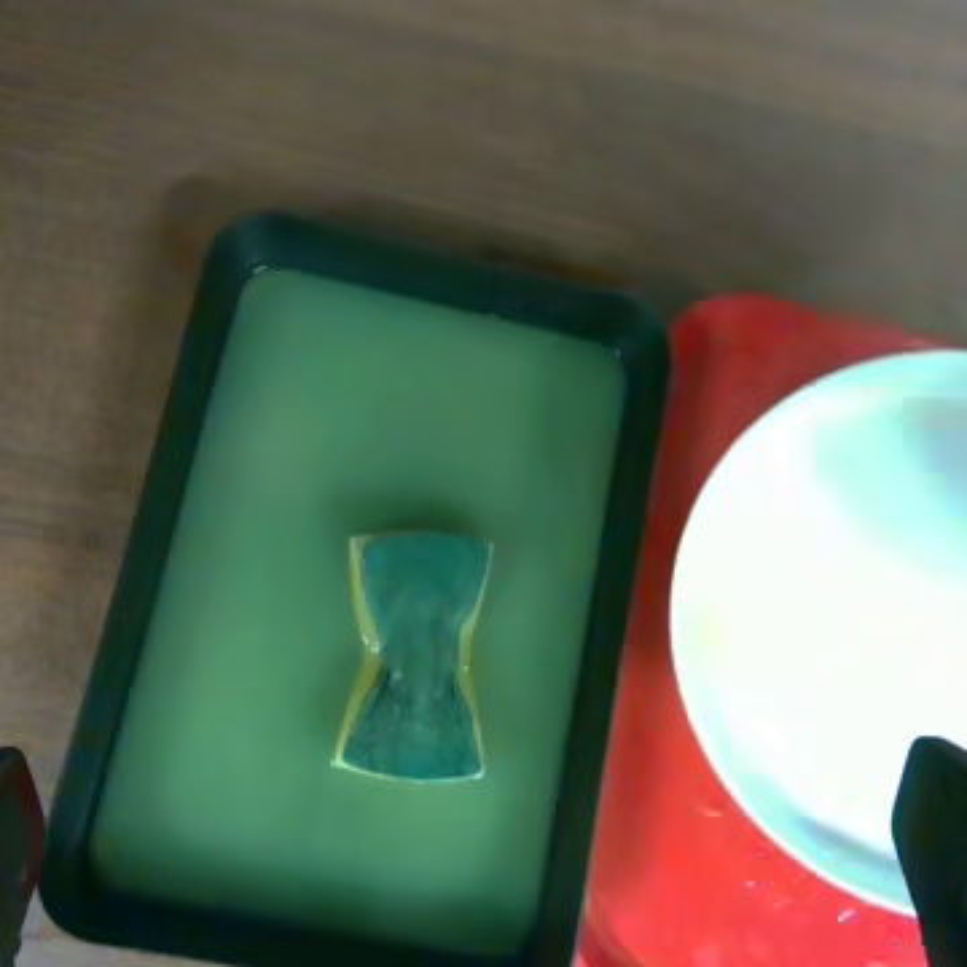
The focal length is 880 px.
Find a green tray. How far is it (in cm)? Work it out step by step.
Location: (138, 648)
Edge pixels: (121, 568), (617, 651)
Apparent size = sqrt((617 - 121)^2 + (651 - 568)^2) = 503 px
Real size ≈ 19.3 cm
Distance = focal length * real size / apparent size = 880 * 19.3 / 503 = 33.8 cm
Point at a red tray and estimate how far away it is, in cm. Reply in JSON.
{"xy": [648, 807], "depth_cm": 35.2}
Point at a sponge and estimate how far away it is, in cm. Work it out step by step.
Location: (415, 659)
Edge pixels: (407, 780), (416, 533)
Apparent size = sqrt((416 - 407)^2 + (780 - 533)^2) = 247 px
Real size ≈ 9.0 cm
Distance = focal length * real size / apparent size = 880 * 9.0 / 247 = 32.1 cm
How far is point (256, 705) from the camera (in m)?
0.339
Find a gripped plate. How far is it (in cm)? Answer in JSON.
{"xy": [960, 621], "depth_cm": 28.6}
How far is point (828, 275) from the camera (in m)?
0.414
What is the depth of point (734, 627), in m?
0.283
